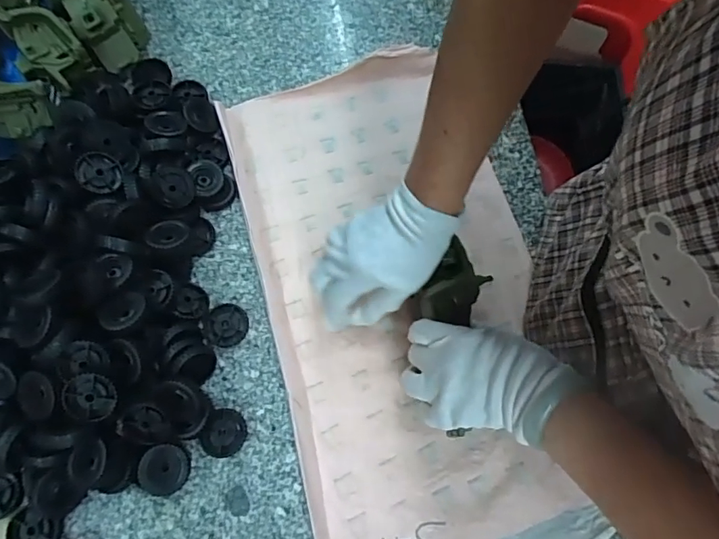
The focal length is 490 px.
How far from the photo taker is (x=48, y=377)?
1.415 feet

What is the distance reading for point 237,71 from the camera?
61.6cm

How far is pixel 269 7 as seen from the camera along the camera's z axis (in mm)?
651

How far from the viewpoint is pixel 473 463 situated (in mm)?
474

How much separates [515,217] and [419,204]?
20.8 cm

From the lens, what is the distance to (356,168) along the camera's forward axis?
1.877ft

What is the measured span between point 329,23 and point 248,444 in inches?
20.82

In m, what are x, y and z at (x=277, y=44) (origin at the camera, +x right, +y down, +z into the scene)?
(-0.106, -0.291, 0.633)

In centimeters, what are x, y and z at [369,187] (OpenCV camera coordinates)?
(1.1, -9.5, 56.4)

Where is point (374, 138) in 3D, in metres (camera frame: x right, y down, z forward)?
(0.017, -0.157, 0.588)

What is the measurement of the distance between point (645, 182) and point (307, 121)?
0.46 metres

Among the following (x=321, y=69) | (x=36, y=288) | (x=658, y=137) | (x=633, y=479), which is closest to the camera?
(x=658, y=137)

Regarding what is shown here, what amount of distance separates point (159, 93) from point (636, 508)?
1.933 feet

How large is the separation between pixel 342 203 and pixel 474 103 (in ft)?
0.79

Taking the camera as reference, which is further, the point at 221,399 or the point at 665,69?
the point at 221,399

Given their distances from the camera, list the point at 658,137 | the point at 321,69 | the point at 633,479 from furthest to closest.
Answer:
1. the point at 321,69
2. the point at 633,479
3. the point at 658,137

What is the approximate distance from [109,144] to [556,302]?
47.6 cm

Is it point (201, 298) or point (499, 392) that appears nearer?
point (499, 392)

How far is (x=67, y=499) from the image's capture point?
1.422ft

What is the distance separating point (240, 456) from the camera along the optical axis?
1.541 ft

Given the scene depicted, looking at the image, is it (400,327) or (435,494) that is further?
(400,327)

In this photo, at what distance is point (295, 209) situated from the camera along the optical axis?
0.55 m

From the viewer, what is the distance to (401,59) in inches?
23.44
